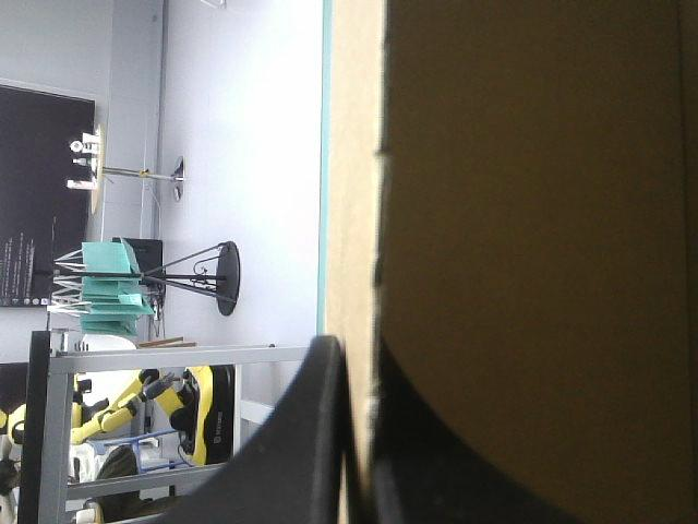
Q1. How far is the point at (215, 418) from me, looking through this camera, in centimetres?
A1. 296.7

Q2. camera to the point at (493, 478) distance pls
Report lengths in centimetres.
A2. 6.7

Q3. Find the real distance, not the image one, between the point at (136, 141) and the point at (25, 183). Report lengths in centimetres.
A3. 95.3

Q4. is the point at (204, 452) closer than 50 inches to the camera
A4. No

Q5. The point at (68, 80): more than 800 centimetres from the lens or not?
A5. No

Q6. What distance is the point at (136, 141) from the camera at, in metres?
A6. 4.744

